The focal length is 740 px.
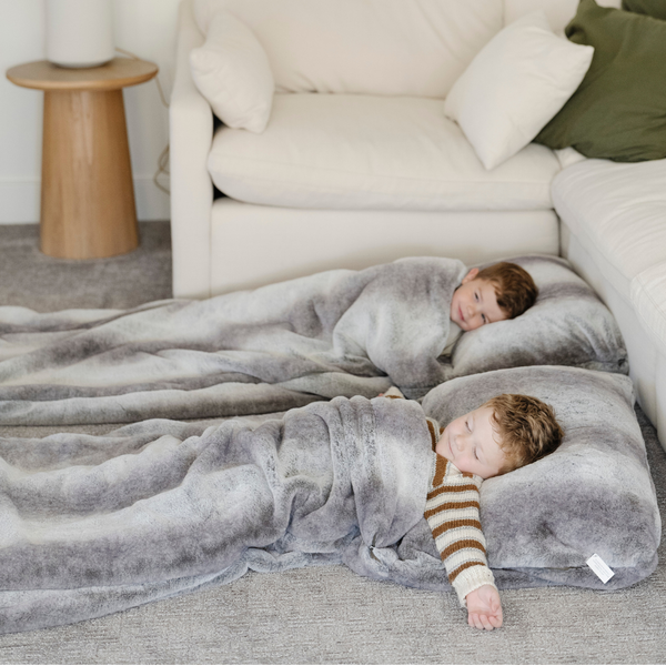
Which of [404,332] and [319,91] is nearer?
[404,332]

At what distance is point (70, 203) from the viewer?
2.52 meters

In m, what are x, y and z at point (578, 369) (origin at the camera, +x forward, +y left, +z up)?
(1.63, -0.54, -0.08)

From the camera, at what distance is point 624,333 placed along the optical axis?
70.7 inches

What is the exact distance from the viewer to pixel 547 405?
148 cm

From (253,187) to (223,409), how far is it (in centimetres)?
66

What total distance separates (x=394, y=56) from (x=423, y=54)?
0.33 feet

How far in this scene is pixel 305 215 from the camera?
214 centimetres

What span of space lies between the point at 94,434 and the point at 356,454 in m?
0.65

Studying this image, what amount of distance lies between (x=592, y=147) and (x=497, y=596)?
138 cm

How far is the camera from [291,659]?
1194 mm

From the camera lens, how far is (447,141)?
2174 millimetres

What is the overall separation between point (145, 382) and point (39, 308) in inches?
27.5

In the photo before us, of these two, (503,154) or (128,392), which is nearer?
(128,392)

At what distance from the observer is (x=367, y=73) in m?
2.49

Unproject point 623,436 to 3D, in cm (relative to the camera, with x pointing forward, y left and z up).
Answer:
(143, -56, -20)

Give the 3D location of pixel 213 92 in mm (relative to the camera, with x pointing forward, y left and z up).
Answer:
(2021, 324, 653)

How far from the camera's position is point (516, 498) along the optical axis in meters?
1.32

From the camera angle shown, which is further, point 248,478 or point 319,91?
point 319,91

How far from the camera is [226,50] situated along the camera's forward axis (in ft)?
6.73

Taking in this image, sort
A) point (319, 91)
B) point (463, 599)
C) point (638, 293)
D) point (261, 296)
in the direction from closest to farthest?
point (463, 599) → point (638, 293) → point (261, 296) → point (319, 91)

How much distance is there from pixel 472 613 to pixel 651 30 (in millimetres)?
1730

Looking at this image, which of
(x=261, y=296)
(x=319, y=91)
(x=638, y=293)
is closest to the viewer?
(x=638, y=293)
